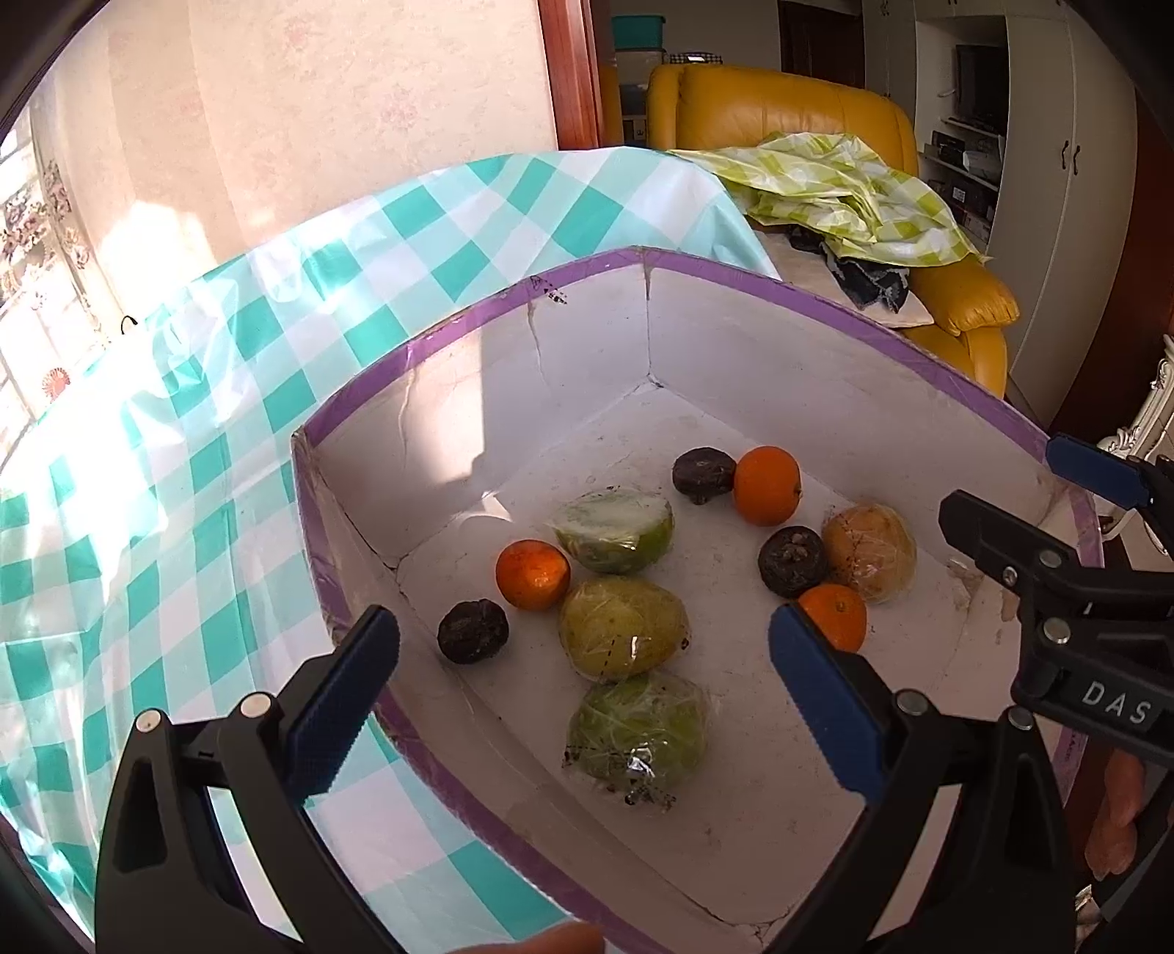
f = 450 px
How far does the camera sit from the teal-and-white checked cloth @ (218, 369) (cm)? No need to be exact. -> about 37 cm
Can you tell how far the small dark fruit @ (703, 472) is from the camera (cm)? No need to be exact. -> about 26 cm
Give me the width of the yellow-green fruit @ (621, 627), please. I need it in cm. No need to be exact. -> about 6 cm
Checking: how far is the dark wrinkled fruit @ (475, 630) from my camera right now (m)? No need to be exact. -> about 0.21 m
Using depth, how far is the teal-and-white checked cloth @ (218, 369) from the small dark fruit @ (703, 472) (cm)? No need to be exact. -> about 50 cm
